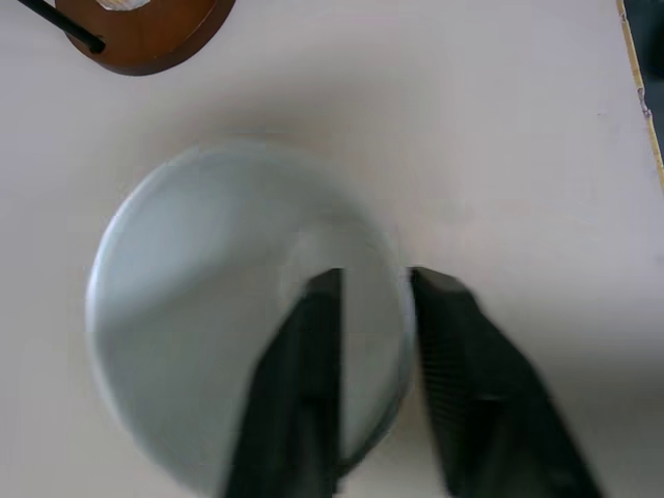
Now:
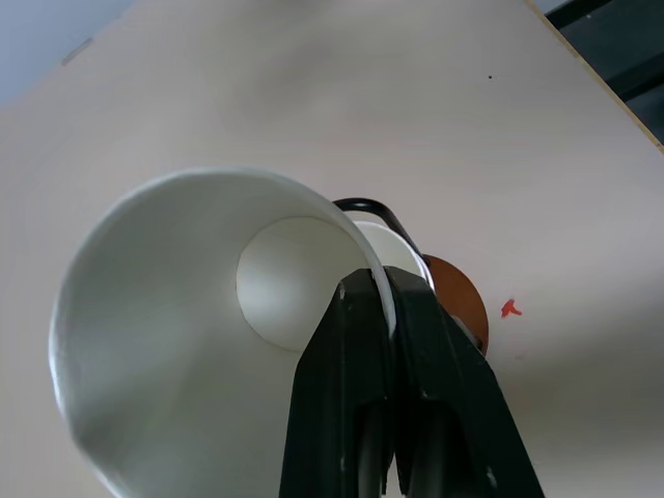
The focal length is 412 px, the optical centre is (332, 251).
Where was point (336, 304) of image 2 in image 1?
on the gripper
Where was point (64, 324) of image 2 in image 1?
moved
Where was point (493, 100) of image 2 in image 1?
out of view
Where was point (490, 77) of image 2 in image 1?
out of view
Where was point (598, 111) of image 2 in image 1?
out of view
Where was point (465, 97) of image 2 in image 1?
out of view
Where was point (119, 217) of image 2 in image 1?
moved
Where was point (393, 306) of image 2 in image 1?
on the gripper
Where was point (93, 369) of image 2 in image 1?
moved
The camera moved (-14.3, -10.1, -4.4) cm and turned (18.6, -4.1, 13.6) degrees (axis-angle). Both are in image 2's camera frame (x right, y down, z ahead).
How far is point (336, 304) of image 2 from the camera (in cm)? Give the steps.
In image 1: it moves with the camera, so can't triangulate
Depth ≈ 7.3 cm
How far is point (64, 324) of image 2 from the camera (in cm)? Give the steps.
In image 1: it moved, so can't triangulate
Depth ≈ 7.8 cm
